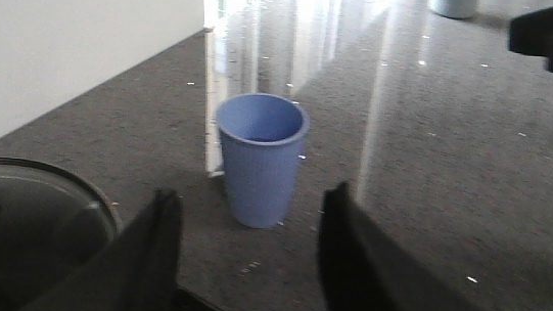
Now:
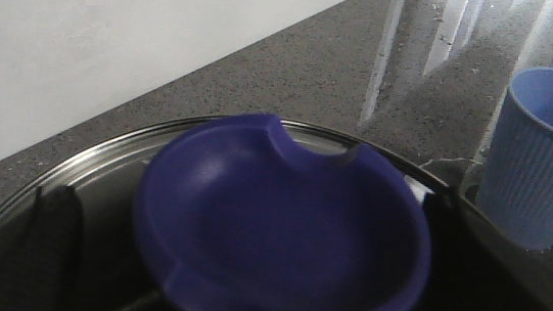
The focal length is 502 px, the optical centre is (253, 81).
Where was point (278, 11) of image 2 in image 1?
[88, 71]
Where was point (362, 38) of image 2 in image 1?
[165, 84]
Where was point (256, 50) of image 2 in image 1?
[69, 107]
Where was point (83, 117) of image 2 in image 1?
out of view
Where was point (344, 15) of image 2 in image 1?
[153, 67]
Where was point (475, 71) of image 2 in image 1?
hidden
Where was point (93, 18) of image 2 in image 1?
out of view
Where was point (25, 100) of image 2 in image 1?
out of view
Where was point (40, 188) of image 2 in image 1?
out of view
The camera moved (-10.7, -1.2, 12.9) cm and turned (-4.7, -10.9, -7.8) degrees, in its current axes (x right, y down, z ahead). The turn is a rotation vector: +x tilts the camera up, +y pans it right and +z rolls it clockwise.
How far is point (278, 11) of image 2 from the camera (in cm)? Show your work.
Same point in image 1: (88, 71)
Lens distortion: small
Without the rotation = (88, 71) rotated by (4.7, 10.9, 7.8) degrees = (193, 16)
Disparity in x = 193 - 278 = -85 px
Pixels from centre = 193 - 253 = -60 px
Depth = (focal length * move right - pixels from centre * move ahead) / disparity = (502 * (-10.7) - (-60) * 12.9) / (-85) = (-5371.4 - (-774)) / (-85) = -4597.4 / (-85) = 54.1 cm
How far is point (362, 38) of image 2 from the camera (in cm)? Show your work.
Same point in image 1: (165, 84)
Lens distortion: small
Without the rotation = (165, 84) rotated by (4.7, 10.9, 7.8) degrees = (264, 38)
Disparity in x = 264 - 362 = -98 px
Pixels from centre = 264 - 253 = 11 px
Depth = (focal length * move right - pixels from centre * move ahead) / disparity = (502 * (-10.7) - 11 * 12.9) / (-98) = (-5371.4 - 141.9) / (-98) = -5513.3 / (-98) = 56.3 cm
